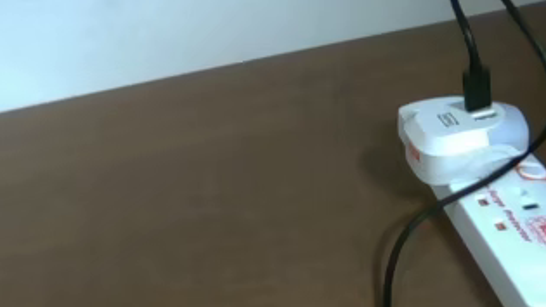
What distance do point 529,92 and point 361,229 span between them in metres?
0.221

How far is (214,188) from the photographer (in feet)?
1.477

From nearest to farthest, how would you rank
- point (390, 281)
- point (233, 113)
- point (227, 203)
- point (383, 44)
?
point (390, 281) < point (227, 203) < point (233, 113) < point (383, 44)

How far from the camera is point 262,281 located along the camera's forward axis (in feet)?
1.193

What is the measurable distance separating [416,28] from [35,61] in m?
0.420

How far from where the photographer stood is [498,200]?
365mm

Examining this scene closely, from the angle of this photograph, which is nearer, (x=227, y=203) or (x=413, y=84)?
(x=227, y=203)

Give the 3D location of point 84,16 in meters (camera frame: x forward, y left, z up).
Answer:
(0.572, 0.200, 0.145)

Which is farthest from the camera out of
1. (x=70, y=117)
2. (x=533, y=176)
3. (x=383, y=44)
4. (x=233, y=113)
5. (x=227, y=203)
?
(x=383, y=44)

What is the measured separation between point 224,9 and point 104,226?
282 mm

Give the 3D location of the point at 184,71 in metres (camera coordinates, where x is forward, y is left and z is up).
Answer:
(0.627, 0.101, 0.092)

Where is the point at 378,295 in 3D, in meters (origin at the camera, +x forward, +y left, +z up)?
(0.347, -0.061, -0.084)

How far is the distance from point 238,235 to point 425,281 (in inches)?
4.96

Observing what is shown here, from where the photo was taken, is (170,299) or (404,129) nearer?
(170,299)

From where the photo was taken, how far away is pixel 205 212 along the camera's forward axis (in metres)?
0.426

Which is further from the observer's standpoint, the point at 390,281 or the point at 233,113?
the point at 233,113

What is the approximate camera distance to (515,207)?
0.357 meters

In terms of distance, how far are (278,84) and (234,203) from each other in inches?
7.55

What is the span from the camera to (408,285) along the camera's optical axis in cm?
35.1

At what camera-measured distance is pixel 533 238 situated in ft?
1.102

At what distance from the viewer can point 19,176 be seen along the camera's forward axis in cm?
49.8

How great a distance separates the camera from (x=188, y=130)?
1.731 feet
